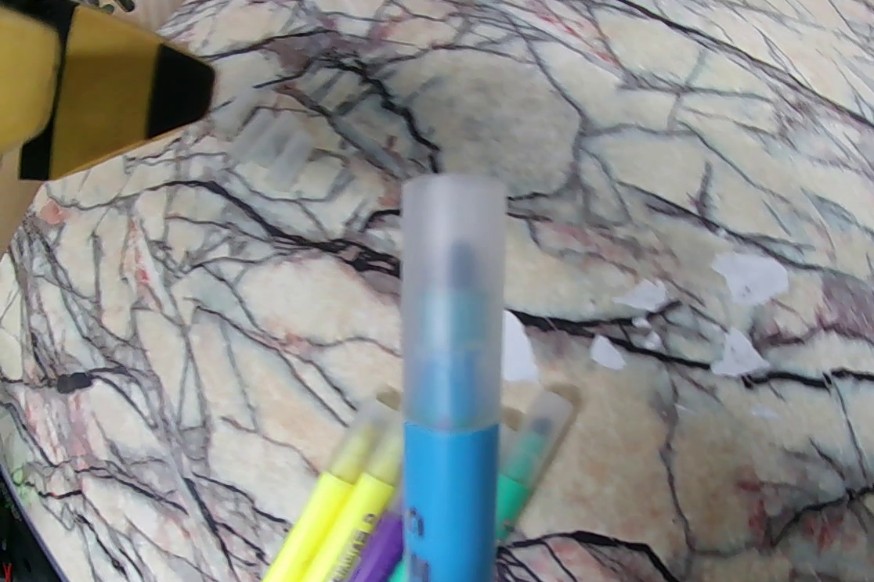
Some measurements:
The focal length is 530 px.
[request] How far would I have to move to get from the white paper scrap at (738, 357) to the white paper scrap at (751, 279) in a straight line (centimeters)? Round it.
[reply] Somewhere around 4 cm.
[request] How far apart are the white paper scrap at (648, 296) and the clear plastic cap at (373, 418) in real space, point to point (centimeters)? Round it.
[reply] Somewhere around 12 cm.
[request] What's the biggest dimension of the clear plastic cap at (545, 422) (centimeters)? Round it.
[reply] I'd say 4 cm.
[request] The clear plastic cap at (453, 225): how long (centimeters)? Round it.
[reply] Around 4 cm long.
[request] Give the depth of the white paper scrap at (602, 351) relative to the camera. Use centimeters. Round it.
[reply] 20 cm from the camera.
